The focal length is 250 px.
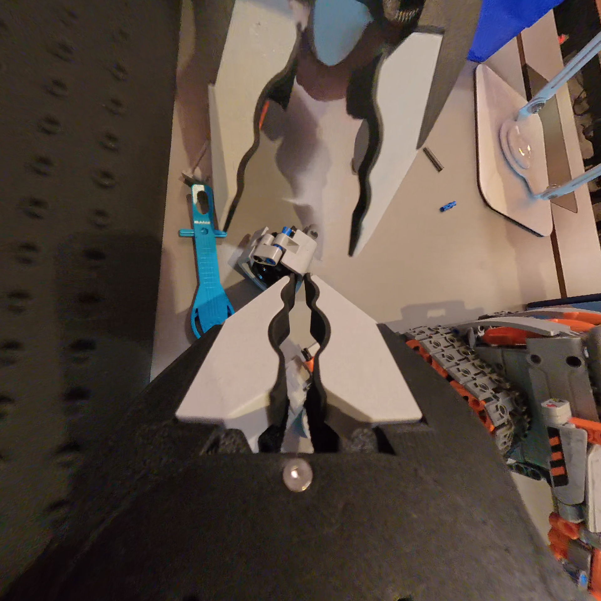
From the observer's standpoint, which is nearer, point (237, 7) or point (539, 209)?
point (237, 7)

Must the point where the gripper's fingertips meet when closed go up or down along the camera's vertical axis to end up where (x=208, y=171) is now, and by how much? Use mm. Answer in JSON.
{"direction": "up", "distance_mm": 72}

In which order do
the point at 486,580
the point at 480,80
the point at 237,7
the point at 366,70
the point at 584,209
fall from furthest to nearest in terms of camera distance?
the point at 584,209 → the point at 480,80 → the point at 366,70 → the point at 237,7 → the point at 486,580

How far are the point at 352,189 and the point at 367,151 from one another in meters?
0.091

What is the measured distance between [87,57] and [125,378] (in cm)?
16.9

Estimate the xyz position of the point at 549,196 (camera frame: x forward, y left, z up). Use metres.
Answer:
(0.342, -0.338, 0.142)

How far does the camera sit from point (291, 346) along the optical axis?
17.9 centimetres

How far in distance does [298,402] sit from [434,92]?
18.3 centimetres

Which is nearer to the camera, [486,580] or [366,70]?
[486,580]

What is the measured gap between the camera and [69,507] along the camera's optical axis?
0.342 feet

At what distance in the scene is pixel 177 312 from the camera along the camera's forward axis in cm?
15.2

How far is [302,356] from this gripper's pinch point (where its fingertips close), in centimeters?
6.2

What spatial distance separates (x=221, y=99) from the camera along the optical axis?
0.353 ft

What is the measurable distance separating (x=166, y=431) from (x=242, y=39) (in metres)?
0.139

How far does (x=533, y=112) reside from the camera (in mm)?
364

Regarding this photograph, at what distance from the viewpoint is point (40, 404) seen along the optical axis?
0.106 m

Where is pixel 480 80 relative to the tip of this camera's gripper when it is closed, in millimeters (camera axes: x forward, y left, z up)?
(192, -244, 285)

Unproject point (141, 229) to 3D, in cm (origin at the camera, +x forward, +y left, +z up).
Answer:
(13.3, 8.4, 3.8)

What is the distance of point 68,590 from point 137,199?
5.78 inches

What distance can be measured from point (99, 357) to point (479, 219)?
0.379 metres

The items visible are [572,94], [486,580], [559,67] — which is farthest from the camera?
[572,94]

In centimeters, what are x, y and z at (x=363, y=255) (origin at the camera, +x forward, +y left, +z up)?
(22.0, -5.5, 3.9)

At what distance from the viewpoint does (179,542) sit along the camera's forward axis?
0.041 meters

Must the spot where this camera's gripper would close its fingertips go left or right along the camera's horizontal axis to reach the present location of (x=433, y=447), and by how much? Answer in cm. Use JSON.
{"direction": "right", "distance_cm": 3.0}

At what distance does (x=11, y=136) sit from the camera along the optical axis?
0.378 ft

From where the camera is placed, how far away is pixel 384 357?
0.265ft

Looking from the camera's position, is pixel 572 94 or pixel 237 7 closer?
pixel 237 7
